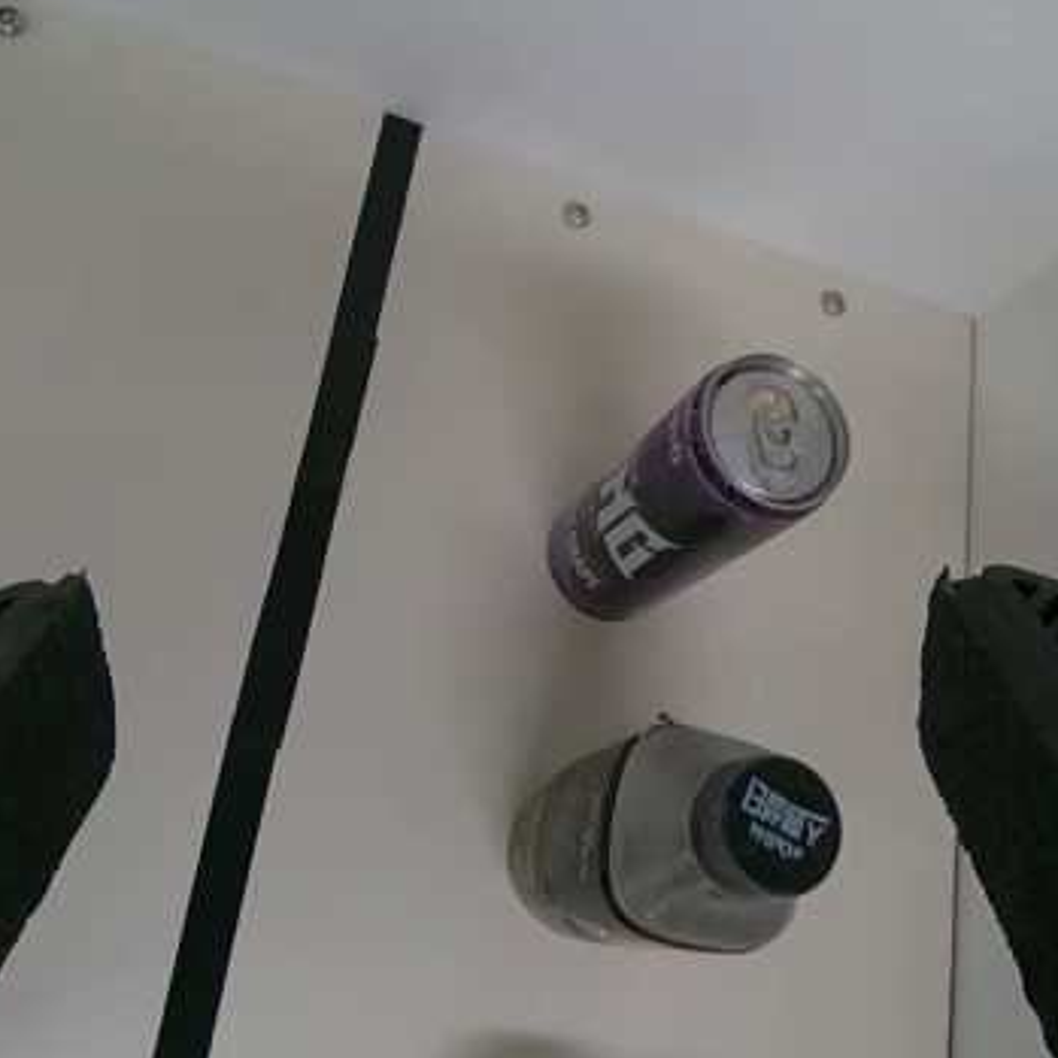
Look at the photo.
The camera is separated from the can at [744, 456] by 38.0 cm.
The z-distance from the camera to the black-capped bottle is 34.1 cm.
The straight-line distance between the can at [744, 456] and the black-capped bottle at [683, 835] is 11.9 cm.
